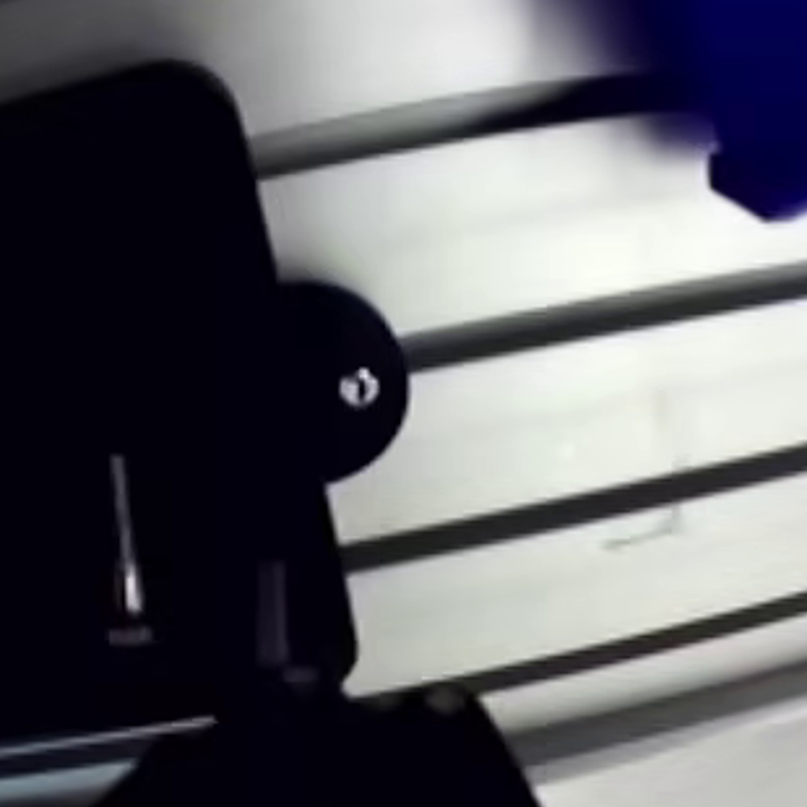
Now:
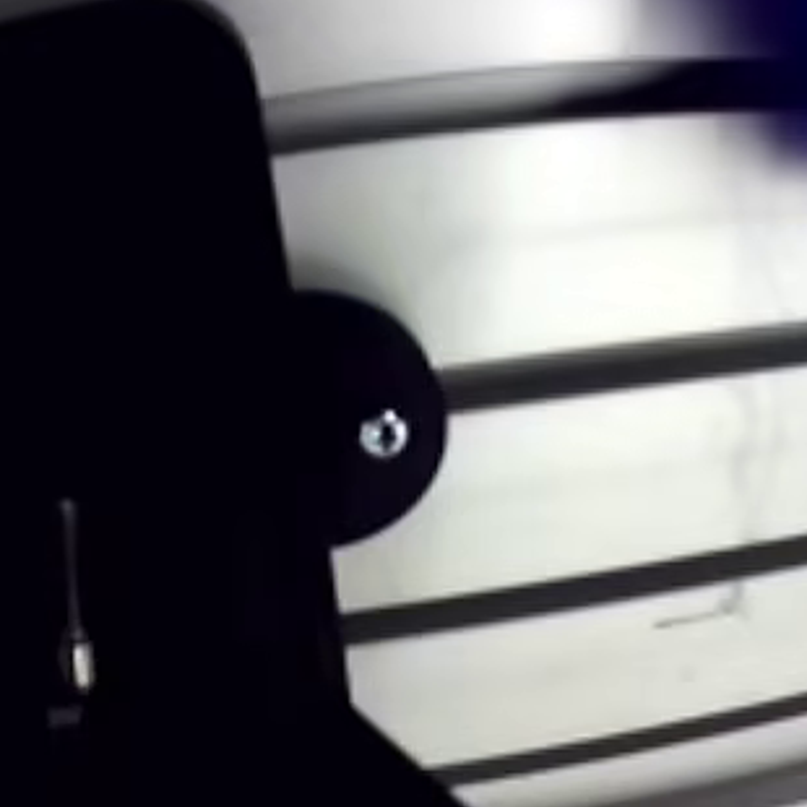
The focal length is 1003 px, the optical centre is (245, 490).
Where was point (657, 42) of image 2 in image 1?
[550, 68]
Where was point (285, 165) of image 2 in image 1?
[269, 186]
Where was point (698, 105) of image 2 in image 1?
[595, 114]
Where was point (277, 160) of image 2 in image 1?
[263, 183]
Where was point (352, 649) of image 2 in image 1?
[352, 576]
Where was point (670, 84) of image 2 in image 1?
[570, 99]
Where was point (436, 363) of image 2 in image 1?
[397, 332]
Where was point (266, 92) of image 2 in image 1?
[251, 132]
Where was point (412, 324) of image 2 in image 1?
[377, 302]
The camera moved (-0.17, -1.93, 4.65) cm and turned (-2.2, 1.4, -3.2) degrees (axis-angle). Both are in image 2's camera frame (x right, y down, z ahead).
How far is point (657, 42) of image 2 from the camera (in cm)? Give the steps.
Match in image 1: (550, 68)
Lens distortion: too large to triangulate
Estimated depth ≈ 13.6 cm
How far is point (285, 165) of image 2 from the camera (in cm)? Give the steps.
Match in image 1: (269, 186)
Lens distortion: too large to triangulate
Estimated depth ≈ 14.9 cm
